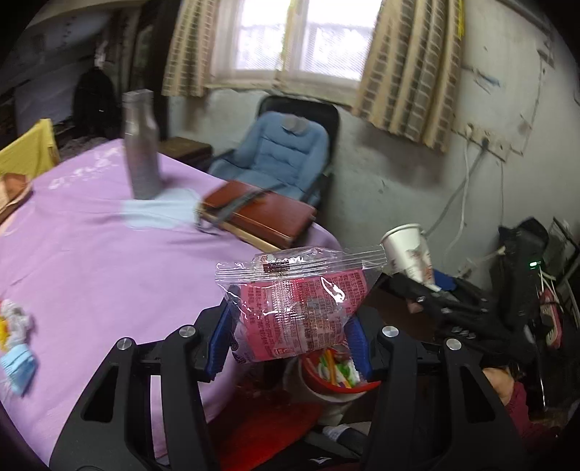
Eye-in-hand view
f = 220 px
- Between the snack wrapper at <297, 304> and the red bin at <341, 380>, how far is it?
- Approximately 46.9 cm.
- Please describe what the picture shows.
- A black gripper holds a clear and reddish wrapper beside a table in a room with a window and curtains, while another black gripping device holds a white cup on the right.
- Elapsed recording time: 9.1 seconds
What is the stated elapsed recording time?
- The stated elapsed recording time is 9.1 seconds.
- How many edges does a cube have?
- A cube has twelve edges.
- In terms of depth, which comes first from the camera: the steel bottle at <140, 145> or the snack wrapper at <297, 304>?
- The snack wrapper.
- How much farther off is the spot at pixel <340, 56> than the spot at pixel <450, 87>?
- Approximately 31.7 cm.
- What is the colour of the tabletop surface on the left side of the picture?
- Pale purple
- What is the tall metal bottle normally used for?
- Holding drinks
